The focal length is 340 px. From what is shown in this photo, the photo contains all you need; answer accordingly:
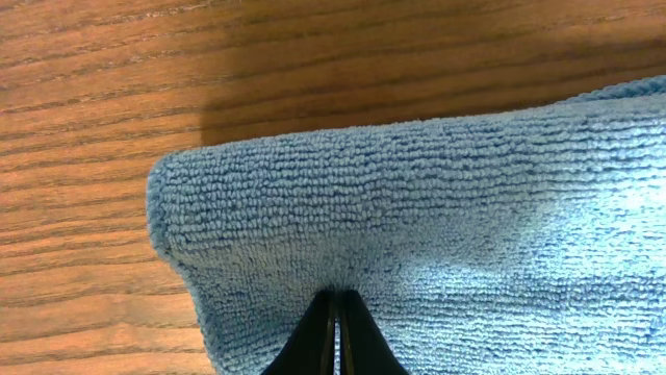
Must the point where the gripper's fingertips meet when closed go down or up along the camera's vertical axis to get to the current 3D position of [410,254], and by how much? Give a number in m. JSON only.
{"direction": "up", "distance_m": 0.018}

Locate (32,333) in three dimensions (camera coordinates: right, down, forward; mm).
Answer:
(-101, 48, 111)

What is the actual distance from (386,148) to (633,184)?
0.054m

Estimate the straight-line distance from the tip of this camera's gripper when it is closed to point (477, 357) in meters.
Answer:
0.044

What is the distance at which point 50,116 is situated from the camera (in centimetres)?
9.4

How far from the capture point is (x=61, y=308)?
109mm

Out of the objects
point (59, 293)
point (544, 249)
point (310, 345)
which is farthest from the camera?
point (59, 293)

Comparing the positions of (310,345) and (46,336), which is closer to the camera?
(310,345)

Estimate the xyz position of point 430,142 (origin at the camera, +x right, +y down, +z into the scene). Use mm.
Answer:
(20, -10, 73)

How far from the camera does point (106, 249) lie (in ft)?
0.339

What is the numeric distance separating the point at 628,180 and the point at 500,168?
28 millimetres

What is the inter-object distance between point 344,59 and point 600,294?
92 mm

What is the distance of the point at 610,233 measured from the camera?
0.270 feet

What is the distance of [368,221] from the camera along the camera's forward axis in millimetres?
73

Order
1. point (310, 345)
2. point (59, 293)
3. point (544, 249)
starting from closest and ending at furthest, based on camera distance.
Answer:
point (310, 345) < point (544, 249) < point (59, 293)

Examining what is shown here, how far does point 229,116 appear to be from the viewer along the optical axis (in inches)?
3.65

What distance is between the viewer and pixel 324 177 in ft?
0.235

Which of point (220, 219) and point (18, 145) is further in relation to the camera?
point (18, 145)

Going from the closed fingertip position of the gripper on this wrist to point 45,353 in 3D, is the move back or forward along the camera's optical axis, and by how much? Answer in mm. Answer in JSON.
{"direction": "forward", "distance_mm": 18}

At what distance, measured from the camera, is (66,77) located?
0.301 feet

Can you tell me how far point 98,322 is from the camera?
109 mm

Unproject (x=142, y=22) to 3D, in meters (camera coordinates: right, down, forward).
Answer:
(-0.051, -0.043, 0.088)

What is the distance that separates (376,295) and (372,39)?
0.067 metres

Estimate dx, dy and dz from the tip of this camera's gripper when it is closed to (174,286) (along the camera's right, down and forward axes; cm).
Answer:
(-5.0, -0.3, 1.0)

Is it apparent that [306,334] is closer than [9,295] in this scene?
Yes

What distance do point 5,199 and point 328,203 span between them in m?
0.102
